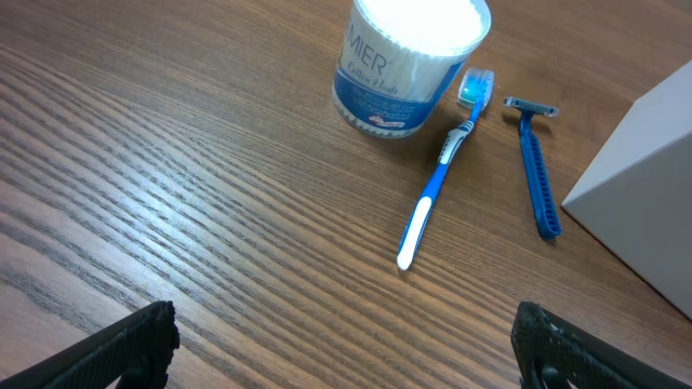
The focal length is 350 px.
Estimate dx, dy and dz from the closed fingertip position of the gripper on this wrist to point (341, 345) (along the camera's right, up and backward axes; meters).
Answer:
(-0.002, -0.043, -0.084)

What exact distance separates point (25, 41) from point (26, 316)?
0.586ft

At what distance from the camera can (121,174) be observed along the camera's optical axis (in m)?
0.196

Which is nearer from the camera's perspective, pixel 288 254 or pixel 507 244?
pixel 288 254

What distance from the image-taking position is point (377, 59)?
0.195 metres

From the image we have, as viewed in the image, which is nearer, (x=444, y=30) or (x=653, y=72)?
(x=444, y=30)

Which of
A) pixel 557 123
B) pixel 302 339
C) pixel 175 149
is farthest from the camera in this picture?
pixel 557 123

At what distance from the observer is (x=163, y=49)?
245 millimetres

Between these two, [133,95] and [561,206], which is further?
[561,206]

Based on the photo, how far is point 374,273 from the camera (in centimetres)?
20.1

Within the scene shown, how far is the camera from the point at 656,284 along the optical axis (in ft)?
0.752

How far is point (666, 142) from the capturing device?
182 millimetres

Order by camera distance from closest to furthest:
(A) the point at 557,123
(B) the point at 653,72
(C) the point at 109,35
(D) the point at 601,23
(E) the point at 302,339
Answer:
(E) the point at 302,339 → (C) the point at 109,35 → (A) the point at 557,123 → (B) the point at 653,72 → (D) the point at 601,23

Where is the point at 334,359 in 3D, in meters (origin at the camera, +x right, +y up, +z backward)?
(-0.006, -0.082, -0.175)

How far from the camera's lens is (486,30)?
0.202 m

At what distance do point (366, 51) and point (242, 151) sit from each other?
9.6cm

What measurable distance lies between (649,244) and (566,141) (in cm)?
10.5

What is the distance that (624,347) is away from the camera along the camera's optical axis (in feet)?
0.695

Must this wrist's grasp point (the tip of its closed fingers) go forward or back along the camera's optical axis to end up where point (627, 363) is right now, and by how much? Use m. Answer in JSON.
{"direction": "back", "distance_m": 0.034}

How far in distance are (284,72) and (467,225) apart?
16.8cm

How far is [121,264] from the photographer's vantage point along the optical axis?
17.5cm

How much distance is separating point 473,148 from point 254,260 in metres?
0.177

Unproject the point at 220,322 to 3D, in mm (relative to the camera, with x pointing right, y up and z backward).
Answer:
(-63, -63, -172)

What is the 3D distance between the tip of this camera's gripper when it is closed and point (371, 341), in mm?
98

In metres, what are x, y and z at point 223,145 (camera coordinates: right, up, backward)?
(-0.077, 0.031, -0.219)

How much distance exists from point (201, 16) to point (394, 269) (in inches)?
9.30

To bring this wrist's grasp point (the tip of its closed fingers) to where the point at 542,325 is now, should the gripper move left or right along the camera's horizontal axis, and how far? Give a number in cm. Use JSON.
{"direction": "right", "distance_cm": 4.6}
